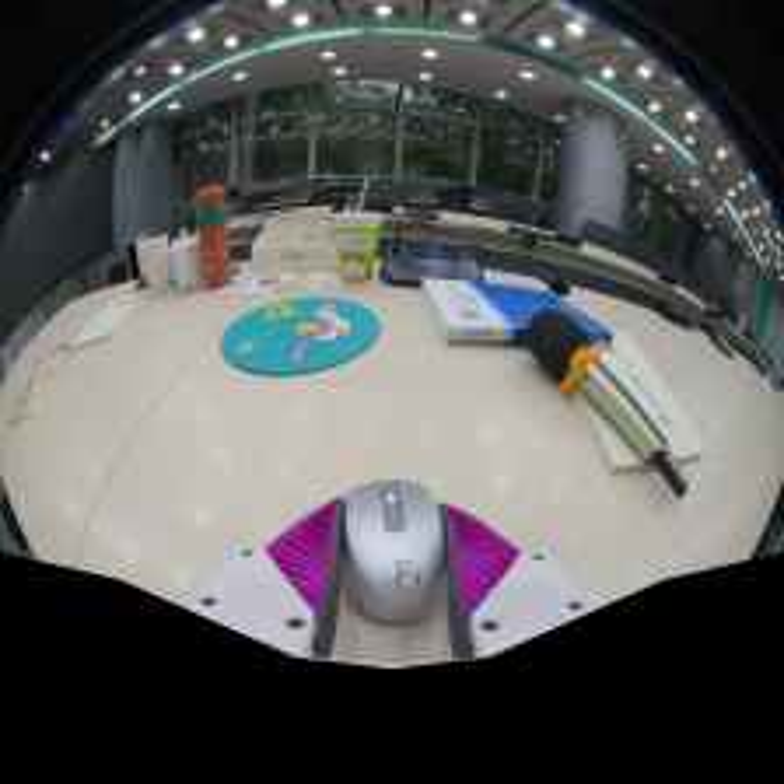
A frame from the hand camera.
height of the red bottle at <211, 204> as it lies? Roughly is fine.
0.20 m
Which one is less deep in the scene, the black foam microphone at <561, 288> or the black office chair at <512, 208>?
The black foam microphone
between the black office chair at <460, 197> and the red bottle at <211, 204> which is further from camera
The black office chair
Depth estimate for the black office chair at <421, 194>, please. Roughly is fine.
3.79 m
